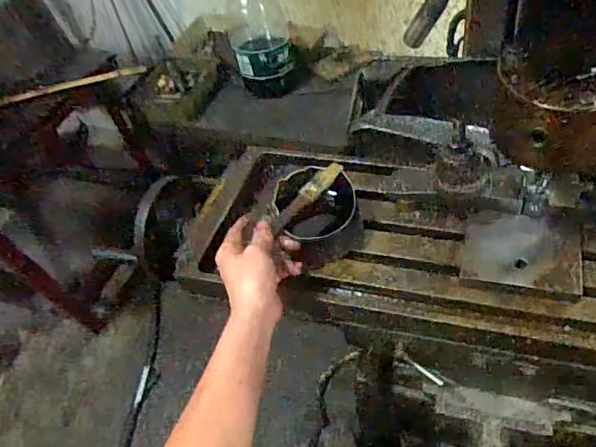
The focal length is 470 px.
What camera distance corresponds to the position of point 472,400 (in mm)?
582

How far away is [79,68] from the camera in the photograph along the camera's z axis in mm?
1585

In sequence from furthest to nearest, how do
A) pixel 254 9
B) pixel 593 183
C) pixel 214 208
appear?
pixel 254 9
pixel 214 208
pixel 593 183

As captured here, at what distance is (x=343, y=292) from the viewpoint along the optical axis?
1.786 feet

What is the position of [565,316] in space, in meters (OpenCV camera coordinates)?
(0.291, 0.101, 0.468)

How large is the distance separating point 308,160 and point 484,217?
0.269 m

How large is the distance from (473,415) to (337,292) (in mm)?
251

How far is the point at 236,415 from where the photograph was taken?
39.8cm

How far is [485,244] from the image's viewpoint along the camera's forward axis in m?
0.521

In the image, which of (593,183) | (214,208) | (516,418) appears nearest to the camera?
(593,183)

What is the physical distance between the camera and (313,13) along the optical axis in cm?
180.3

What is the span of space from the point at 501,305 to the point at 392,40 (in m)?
1.432

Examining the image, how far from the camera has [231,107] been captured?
1801 mm

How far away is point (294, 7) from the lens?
5.912ft

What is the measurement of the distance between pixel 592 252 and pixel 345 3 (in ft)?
4.805

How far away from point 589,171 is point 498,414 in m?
0.326

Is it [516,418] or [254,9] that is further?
[254,9]

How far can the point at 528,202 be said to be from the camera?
52.2 centimetres

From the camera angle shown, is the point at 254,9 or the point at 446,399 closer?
the point at 446,399

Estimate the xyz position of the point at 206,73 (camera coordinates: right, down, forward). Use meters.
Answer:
(-0.291, -0.504, 1.738)

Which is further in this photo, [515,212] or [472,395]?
[472,395]

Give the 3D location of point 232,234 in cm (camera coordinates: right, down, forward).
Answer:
(-6.4, 1.4, 52.7)

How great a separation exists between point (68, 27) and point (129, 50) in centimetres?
21.0
